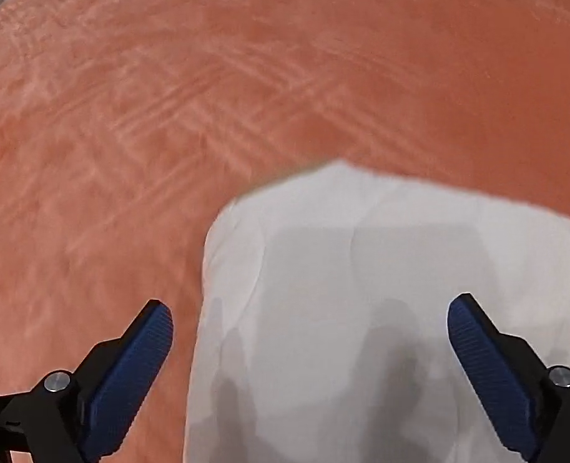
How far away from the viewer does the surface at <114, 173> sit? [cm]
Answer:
around 29.2 cm
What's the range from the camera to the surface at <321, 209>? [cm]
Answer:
around 18.7 cm
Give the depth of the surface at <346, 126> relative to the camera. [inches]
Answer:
around 12.6 in
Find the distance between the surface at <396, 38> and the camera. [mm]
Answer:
around 403 mm
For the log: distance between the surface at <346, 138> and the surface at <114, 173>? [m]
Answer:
around 0.196 m
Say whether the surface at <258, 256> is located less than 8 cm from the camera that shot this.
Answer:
no
